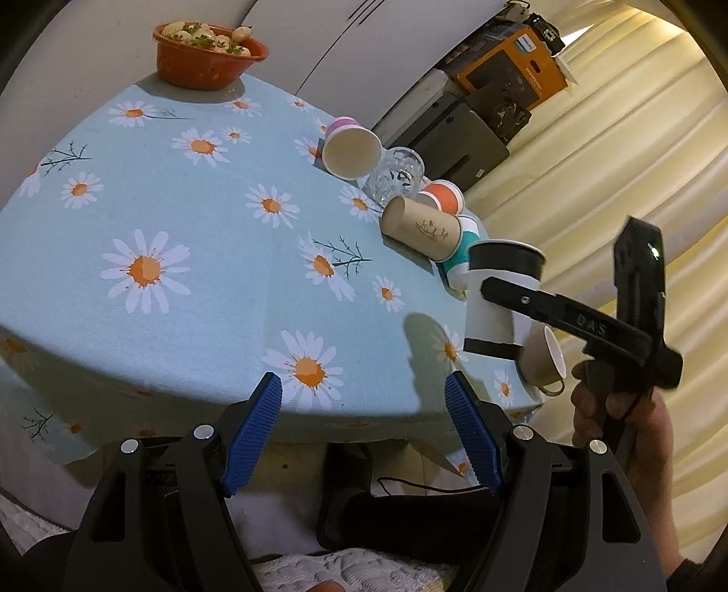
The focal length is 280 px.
Q1. I need to know which is nearer the camera, point (289, 480) or point (238, 303).
A1. point (238, 303)

Q2. Which is farther out, point (229, 318) or point (564, 351)?
A2. point (564, 351)

Q3. Judge whether point (513, 186) lies more than 74 cm away from the camera. Yes or no?
A3. Yes

Q4. Order point (570, 234) and point (269, 185) by distance to the camera: which is closest?
A4. point (269, 185)

Q5. What's the as-the-crow-flies distance from point (289, 480) to point (564, 351)? Answer in cm. Just the number.
A5. 94.7

Q6. Find the real distance, not the image one, between point (238, 303) and point (570, 234). Answer in cm. Just the number.
A6. 116.3

